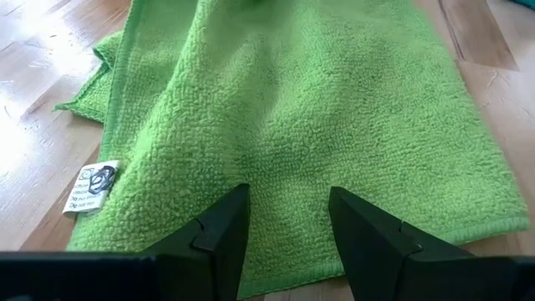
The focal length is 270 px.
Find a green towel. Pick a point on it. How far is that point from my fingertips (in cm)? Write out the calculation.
Where the fingertips would meet: at (294, 200), depth ≈ 11.0 cm
Green towel: at (296, 97), depth ≈ 13.9 cm
Forward = object depth − fingertip depth = 13.9 − 11.0 = 2.9 cm
Right of the fingertips ≈ 0.4 cm
Down from the fingertips ≈ -4.8 cm
Total distance = √(forward² + right² + down²) = √(2.9² + 0.4² + (-4.8)²) = 5.6 cm
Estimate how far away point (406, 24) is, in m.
0.179
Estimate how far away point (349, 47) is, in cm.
15.9
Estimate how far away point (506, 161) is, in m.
0.123
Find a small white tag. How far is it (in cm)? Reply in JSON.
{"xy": [94, 183], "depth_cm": 11.3}
